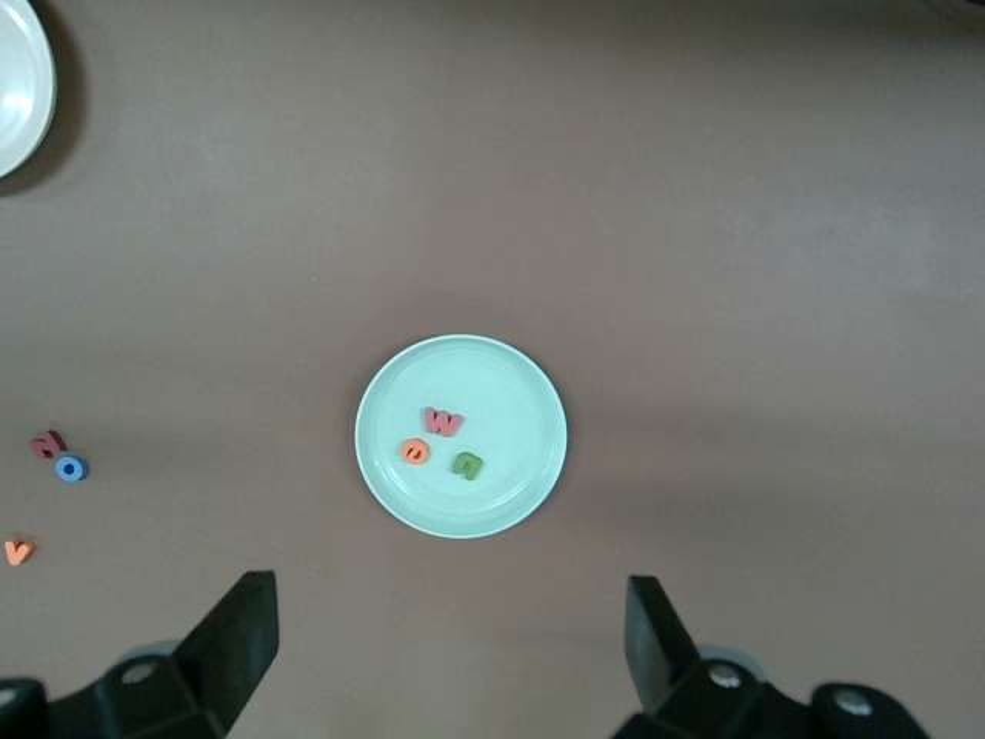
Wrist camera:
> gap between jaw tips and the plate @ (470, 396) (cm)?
Approximately 41.2 cm.
